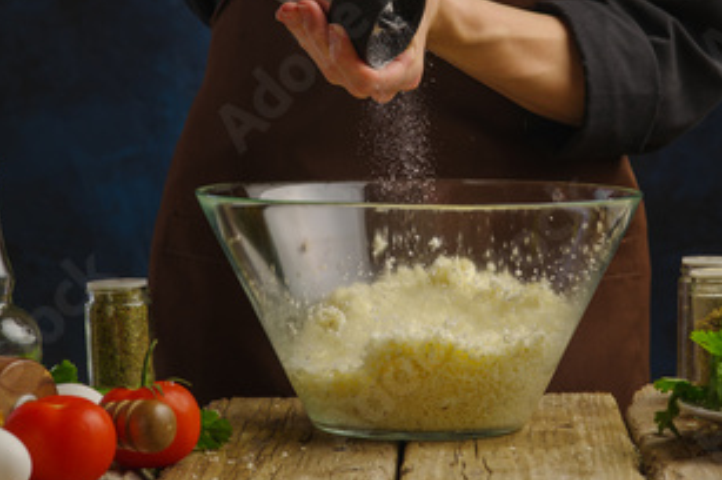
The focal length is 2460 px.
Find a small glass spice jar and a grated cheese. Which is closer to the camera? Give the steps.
Small glass spice jar: pixel (687, 304), depth ≈ 173.2 cm
Grated cheese: pixel (431, 351), depth ≈ 145.6 cm
Depths: 145.6 < 173.2
Closer: grated cheese
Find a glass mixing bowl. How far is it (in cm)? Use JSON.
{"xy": [419, 292], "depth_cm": 147.6}
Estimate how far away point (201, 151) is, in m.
1.82
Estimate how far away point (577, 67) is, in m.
1.72
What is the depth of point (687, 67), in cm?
176.3
